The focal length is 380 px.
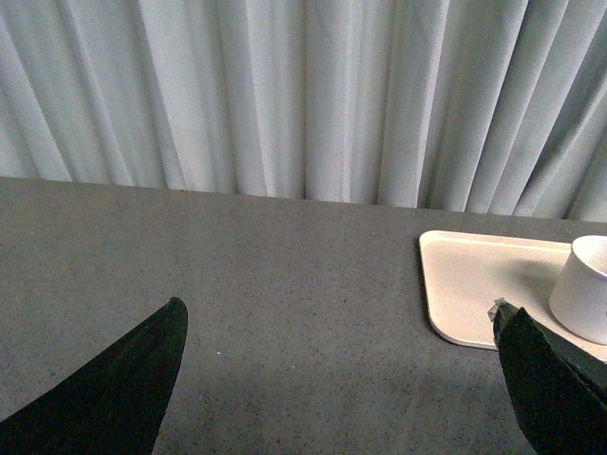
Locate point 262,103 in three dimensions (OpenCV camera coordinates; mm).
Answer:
(-66, -209, 609)

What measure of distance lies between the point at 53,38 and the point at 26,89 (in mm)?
108

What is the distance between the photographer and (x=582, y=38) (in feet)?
1.580

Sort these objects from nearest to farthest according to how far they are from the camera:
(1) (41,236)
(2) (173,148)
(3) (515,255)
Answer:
1. (3) (515,255)
2. (1) (41,236)
3. (2) (173,148)

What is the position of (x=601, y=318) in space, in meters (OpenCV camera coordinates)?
(0.303, 0.087, 0.380)

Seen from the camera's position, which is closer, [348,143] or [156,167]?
[348,143]

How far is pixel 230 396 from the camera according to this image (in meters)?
0.346

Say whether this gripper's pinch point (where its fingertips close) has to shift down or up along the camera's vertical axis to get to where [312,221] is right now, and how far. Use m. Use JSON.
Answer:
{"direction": "up", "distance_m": 0.041}

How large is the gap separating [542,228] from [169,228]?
1.984ft

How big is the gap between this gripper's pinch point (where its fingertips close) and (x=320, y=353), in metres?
0.306

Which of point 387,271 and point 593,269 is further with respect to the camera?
point 387,271

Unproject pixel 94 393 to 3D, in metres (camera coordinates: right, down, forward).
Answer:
(-0.036, 0.028, 0.066)

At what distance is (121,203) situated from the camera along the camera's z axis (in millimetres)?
694

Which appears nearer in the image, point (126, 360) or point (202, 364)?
point (126, 360)

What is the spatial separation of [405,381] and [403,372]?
0.036 feet

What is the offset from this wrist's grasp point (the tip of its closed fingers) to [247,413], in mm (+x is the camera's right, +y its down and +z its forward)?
(-58, 138, 231)

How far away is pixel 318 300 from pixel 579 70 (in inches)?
18.82

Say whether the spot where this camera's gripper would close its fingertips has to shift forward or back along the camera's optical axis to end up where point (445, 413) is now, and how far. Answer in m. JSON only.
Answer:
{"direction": "forward", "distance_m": 0.230}

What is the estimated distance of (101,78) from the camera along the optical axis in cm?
61.9

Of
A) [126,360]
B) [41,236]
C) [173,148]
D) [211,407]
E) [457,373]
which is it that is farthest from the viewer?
[173,148]

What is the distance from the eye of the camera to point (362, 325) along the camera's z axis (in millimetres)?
424

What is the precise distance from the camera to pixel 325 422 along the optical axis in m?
0.326

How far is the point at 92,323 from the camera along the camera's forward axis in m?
0.425

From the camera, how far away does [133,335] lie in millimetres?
82

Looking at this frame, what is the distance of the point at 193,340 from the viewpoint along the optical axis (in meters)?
0.404

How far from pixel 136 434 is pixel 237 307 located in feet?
1.241

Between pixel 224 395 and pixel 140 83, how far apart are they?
52.9cm
